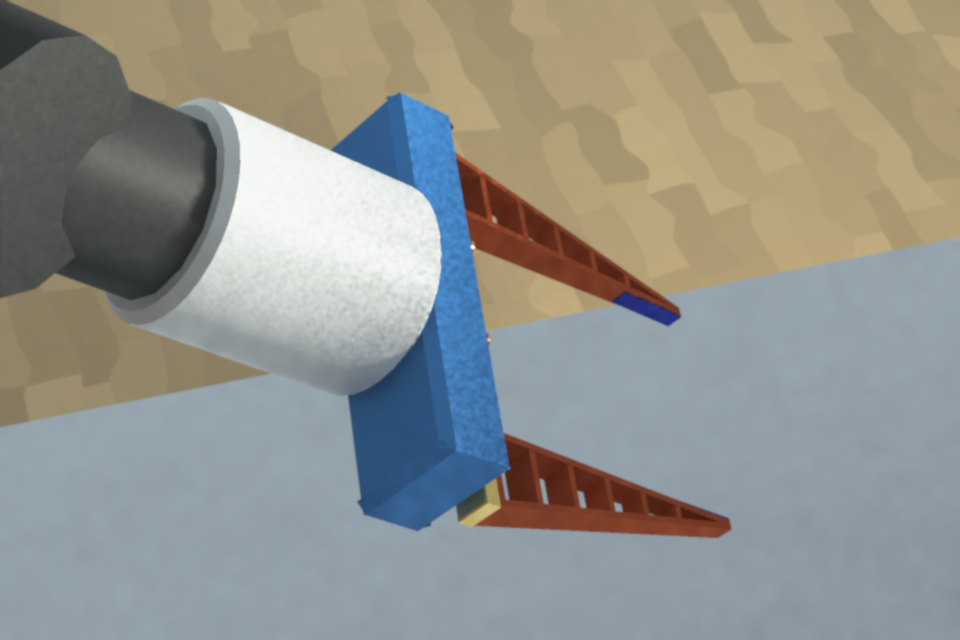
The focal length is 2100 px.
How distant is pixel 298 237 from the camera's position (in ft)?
1.832

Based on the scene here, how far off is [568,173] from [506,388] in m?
1.499

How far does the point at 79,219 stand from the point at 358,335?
0.089 m

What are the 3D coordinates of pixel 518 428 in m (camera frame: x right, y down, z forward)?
(0.020, 0.055, 1.072)

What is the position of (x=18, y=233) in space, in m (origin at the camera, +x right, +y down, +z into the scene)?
(-0.113, -0.021, 0.514)

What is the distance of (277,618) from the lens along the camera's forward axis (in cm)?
97.9

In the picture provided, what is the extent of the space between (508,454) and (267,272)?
4.10 inches

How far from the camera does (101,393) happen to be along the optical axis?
2.280 metres

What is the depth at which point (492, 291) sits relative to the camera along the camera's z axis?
2413 mm

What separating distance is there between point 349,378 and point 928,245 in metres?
0.662

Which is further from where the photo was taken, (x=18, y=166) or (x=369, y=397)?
(x=369, y=397)

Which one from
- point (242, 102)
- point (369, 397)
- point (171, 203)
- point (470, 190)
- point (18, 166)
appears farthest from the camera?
point (242, 102)

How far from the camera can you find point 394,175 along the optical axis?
0.625 m

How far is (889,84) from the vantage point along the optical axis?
2.722 metres

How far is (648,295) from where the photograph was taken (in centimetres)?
71.6

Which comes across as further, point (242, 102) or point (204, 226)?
point (242, 102)

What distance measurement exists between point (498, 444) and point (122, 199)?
0.415ft

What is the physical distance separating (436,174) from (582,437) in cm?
45.4

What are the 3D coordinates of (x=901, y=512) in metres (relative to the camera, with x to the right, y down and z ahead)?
(0.208, 0.095, 1.035)

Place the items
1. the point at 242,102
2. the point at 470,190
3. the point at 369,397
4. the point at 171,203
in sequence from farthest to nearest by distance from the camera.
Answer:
1. the point at 242,102
2. the point at 470,190
3. the point at 369,397
4. the point at 171,203

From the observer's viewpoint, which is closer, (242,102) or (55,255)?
(55,255)

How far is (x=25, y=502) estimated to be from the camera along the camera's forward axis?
1029 millimetres

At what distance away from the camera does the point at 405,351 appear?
0.589m
